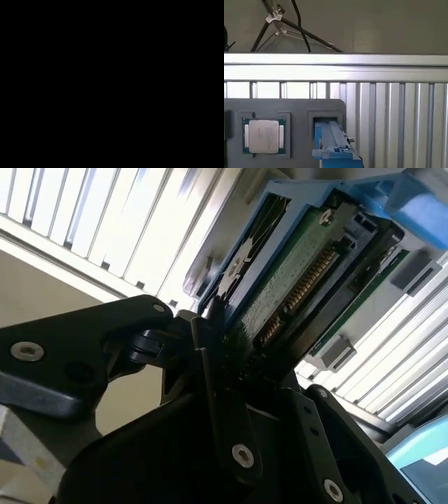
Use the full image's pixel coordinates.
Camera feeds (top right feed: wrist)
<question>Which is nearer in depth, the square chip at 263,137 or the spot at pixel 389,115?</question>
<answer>the square chip at 263,137</answer>
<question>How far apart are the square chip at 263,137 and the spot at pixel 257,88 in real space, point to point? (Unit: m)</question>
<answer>0.066 m</answer>
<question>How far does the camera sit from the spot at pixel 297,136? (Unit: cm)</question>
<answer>28.9 cm</answer>
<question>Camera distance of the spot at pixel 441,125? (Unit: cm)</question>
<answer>32.7 cm</answer>
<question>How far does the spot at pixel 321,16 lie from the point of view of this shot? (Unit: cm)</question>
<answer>113.2 cm</answer>
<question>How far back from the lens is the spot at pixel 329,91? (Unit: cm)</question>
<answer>30.9 cm</answer>
